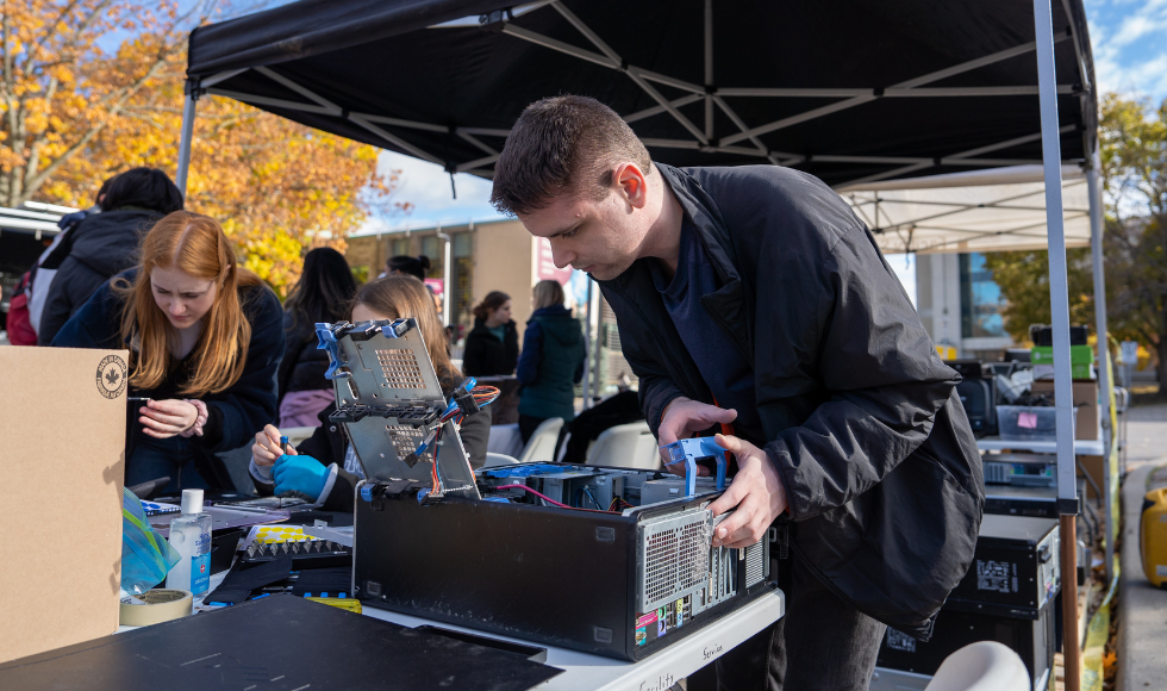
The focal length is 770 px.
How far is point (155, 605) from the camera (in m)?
1.120
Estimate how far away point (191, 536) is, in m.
1.271
